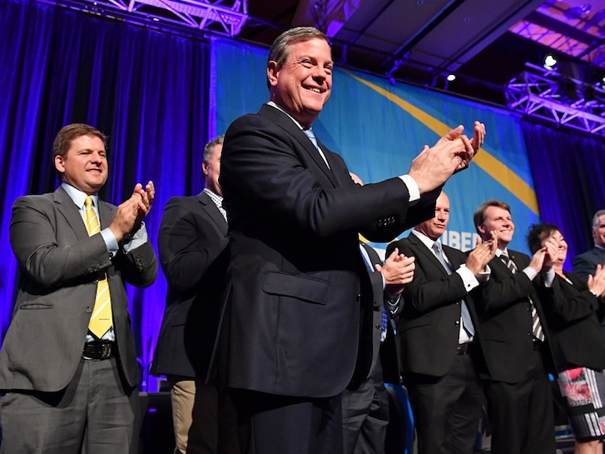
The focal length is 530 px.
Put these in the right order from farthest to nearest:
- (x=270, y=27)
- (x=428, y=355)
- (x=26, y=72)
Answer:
(x=270, y=27)
(x=26, y=72)
(x=428, y=355)

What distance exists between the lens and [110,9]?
4694 millimetres

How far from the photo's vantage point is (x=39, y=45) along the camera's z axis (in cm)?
431

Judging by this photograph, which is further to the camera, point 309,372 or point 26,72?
point 26,72

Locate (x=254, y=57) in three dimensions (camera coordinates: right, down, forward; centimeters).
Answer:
(-45, -160, 497)

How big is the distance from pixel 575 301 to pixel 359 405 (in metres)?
1.68

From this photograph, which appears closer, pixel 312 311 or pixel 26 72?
pixel 312 311

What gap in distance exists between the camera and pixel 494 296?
2.82 meters

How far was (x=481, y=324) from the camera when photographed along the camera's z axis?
287 centimetres

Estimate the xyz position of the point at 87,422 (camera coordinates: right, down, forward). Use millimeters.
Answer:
(-715, 652, 1795)

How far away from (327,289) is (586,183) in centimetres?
688

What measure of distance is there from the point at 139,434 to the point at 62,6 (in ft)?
13.0

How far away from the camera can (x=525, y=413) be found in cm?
276

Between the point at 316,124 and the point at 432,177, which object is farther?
the point at 316,124

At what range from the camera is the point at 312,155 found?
1.29 meters

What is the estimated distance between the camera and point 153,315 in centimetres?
406

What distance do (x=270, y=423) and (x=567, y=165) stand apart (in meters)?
6.84

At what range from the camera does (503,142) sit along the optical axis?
6235 mm

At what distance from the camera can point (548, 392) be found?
2905mm

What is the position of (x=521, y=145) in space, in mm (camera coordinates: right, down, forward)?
(2691, -1002, 6369)

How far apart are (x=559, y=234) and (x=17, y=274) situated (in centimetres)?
369

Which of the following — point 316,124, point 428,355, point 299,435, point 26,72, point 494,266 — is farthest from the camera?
point 316,124

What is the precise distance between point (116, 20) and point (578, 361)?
4505mm
